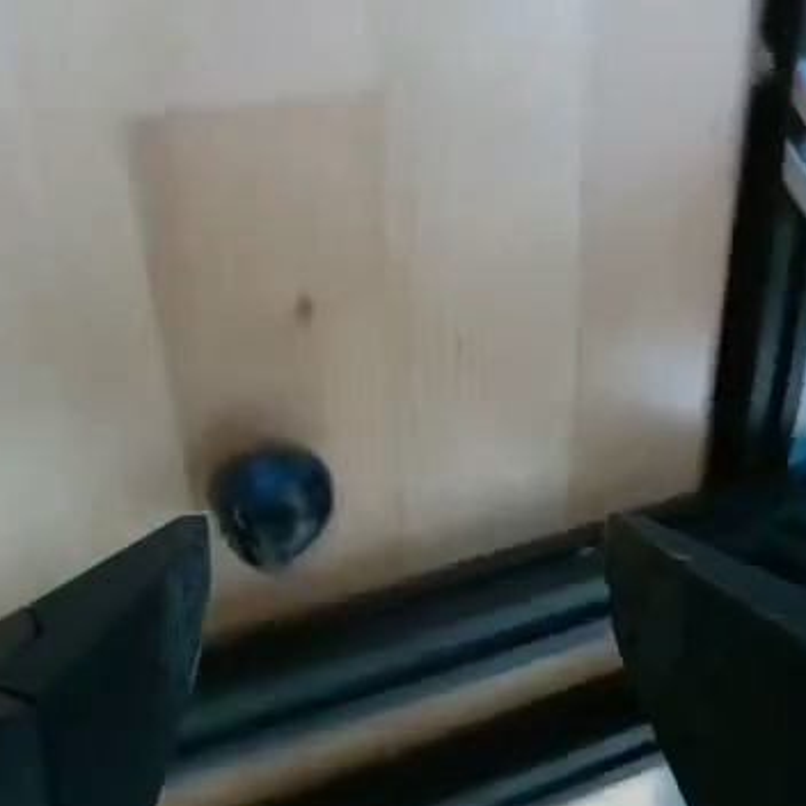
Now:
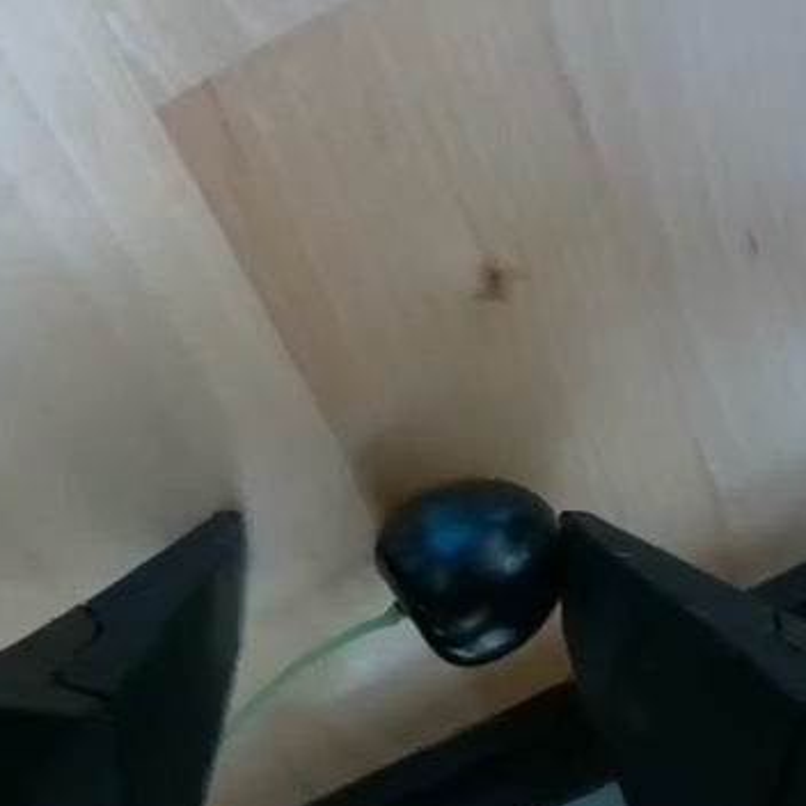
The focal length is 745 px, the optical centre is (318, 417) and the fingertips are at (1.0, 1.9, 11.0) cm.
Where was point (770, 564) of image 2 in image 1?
[424, 561]
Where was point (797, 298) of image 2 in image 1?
[475, 389]
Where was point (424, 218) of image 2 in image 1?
[274, 257]
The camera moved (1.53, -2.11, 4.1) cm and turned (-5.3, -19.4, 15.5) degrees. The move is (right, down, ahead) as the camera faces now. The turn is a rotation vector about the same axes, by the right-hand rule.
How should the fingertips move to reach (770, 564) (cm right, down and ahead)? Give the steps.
In image 1: (424, 561)
Lens distortion: small
Without the rotation = (424, 561) rotated by (5.3, 19.4, -15.5) degrees = (730, 430)
Shift in y = 430 - 564 = -134 px
Pixels from centre = 430 - 417 = 13 px
Depth = (focal length * move down - pixels from centre * move ahead) / shift = (745 * (-2.11) - 13 * 4.1) / (-134) = (-1571.95 - 53.3) / (-134) = -1625.25 / (-134) = 12.1 cm
Right of the camera = (x - centre x) * depth / focal length = (770 - 318) * 12.1 / 745 = 7.3 cm
Down from the camera = (y - centre y) * depth / focal length = (564 - 417) * 12.1 / 745 = 2.4 cm
Offset = (right, down, depth) - fingertips = (7.3, 2.4, 12.1) - (1.0, 1.9, 11.0) = (6.3, 0.5, 1.1) cm
Would closing now pinch that exact spot? no
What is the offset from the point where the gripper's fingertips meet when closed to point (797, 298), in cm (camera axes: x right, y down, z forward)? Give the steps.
In image 1: (475, 389)
Lens distortion: small
Without the rotation = (475, 389) rotated by (5.3, 19.4, -15.5) degrees = (745, 226)
Shift in y = 226 - 298 = -72 px
Pixels from centre = 226 - 417 = -191 px
Depth = (focal length * move down - pixels from centre * move ahead) / shift = (745 * (-2.11) - (-191) * 4.1) / (-72) = (-1571.95 - (-783.1)) / (-72) = -788.85 / (-72) = 11.0 cm
Right of the camera = (x - centre x) * depth / focal length = (797 - 318) * 11.0 / 745 = 7.1 cm
Down from the camera = (y - centre y) * depth / focal length = (298 - 417) * 11.0 / 745 = -1.8 cm
Offset = (right, down, depth) - fingertips = (7.1, -1.8, 11.0) - (1.0, 1.9, 11.0) = (6.1, -3.7, 0.0) cm
Would closing now pinch that exact spot? no
